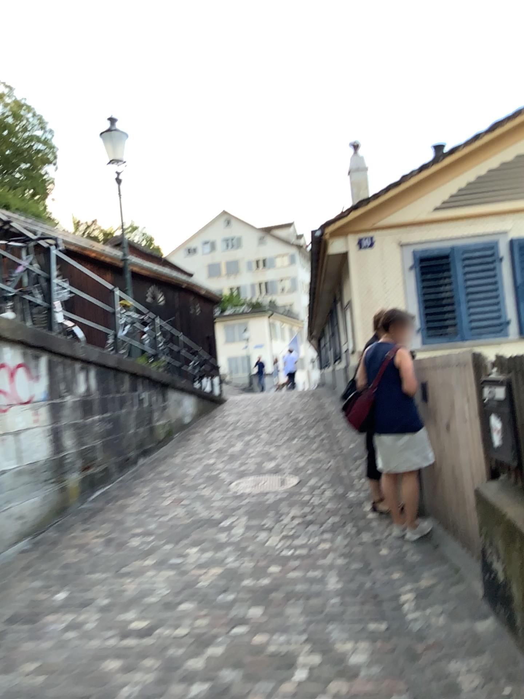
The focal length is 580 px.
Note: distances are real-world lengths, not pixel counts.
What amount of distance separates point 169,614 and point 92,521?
2.07 metres

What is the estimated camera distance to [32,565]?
3.93 metres

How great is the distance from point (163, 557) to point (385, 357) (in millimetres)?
2047

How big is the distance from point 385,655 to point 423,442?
5.76ft

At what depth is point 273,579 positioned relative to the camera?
137 inches

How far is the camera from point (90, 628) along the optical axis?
2982mm

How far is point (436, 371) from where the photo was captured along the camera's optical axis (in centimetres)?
375

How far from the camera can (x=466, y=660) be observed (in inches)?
95.6

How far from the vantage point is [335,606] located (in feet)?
10.1

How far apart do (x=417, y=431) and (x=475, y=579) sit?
114 cm

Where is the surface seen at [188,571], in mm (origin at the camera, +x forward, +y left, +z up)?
(3678, 460, -1451)

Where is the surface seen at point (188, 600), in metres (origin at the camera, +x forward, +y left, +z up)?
(3.24, 0.41, -1.45)

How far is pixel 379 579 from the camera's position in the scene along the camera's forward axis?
335 centimetres

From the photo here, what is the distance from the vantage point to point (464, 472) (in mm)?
3115

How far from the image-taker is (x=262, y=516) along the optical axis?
185 inches

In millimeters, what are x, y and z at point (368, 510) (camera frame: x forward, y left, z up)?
(4605, -855, -1339)
